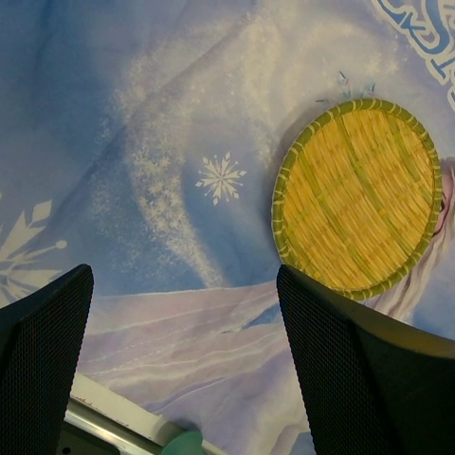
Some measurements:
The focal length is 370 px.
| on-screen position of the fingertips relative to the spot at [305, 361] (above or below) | above |
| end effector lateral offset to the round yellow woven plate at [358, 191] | right by 154 millimeters |
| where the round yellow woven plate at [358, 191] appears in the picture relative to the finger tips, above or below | above |
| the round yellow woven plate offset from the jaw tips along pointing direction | 156 millimeters |
